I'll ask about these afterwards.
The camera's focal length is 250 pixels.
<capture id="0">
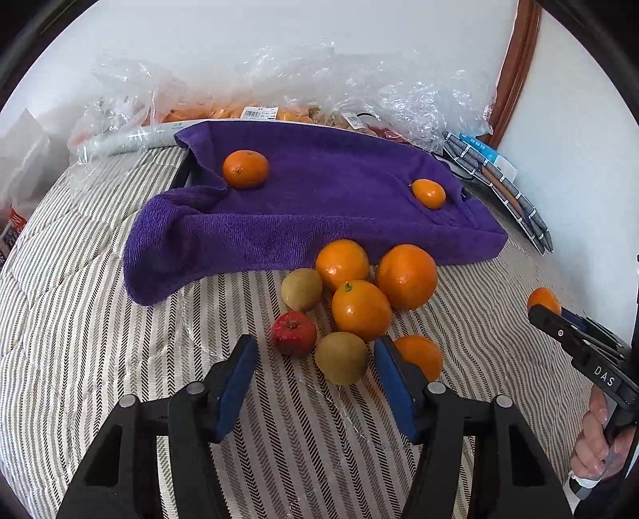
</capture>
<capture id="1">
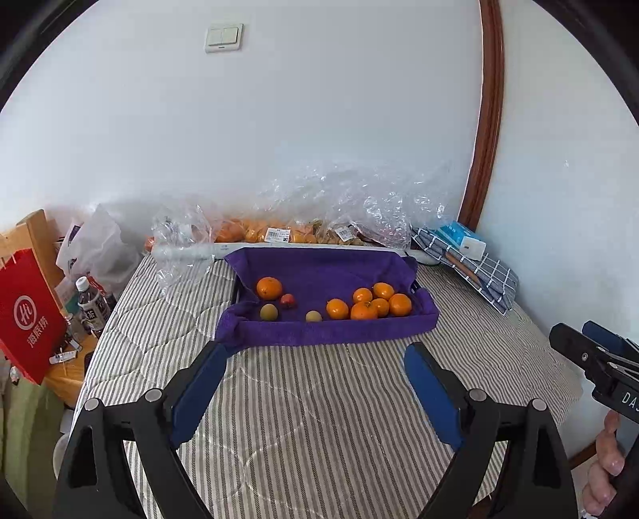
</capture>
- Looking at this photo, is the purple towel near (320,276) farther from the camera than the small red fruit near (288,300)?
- yep
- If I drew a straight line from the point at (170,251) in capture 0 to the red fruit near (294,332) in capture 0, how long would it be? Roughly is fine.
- roughly 8 cm
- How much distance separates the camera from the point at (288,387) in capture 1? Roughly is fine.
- roughly 28 cm
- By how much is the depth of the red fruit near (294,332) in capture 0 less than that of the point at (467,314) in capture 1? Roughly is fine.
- 31 cm
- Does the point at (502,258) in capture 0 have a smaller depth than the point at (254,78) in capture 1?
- yep
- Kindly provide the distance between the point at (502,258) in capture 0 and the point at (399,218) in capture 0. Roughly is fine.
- roughly 16 cm
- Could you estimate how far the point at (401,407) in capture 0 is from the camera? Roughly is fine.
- roughly 7 cm
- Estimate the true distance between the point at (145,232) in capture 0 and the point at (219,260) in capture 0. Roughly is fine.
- roughly 5 cm
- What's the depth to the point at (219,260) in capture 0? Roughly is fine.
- roughly 14 cm
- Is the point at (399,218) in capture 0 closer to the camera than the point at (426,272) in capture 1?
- yep
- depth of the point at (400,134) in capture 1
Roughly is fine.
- roughly 56 cm
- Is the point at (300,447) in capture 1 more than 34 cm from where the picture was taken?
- nope
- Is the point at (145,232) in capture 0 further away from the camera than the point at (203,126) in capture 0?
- nope
